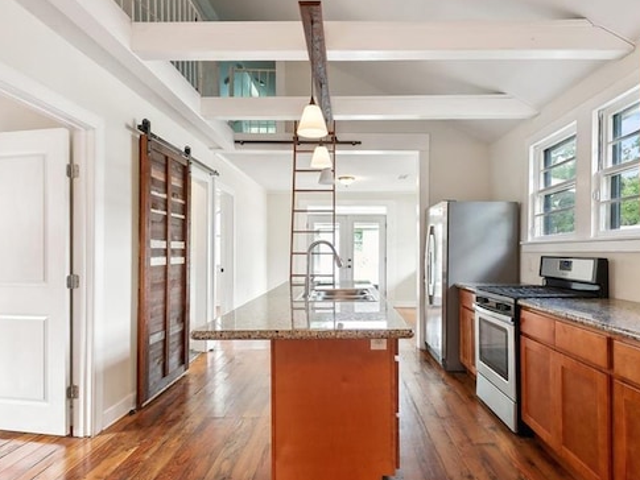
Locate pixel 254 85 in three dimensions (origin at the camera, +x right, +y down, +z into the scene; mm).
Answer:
(-893, -2125, 5924)

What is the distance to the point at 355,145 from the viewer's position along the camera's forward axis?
498 cm

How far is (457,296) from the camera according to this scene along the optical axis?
403cm

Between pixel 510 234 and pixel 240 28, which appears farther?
pixel 510 234

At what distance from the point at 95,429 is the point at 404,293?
6711mm

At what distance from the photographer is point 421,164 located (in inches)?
193

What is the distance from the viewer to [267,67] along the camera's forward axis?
5807 mm

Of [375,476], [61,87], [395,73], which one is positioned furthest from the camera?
[395,73]

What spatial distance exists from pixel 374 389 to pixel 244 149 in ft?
12.7

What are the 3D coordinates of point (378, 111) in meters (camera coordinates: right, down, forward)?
(0.55, -1.21, 3.99)

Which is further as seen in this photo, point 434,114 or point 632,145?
point 434,114

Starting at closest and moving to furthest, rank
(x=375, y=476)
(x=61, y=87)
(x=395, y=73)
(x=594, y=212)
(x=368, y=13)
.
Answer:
(x=375, y=476), (x=61, y=87), (x=594, y=212), (x=368, y=13), (x=395, y=73)

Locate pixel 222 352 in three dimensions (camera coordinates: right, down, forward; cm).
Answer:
(-112, 131, 490)

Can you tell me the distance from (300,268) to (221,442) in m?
6.02

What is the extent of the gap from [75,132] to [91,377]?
1.55 meters

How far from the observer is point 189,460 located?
240cm

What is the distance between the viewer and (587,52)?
2.53m

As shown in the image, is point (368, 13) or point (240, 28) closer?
point (240, 28)

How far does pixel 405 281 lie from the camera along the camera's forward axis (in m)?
8.66

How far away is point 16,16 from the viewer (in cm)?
216

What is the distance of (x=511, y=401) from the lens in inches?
105

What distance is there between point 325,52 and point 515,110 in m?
2.13

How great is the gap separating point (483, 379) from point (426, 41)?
2434 millimetres
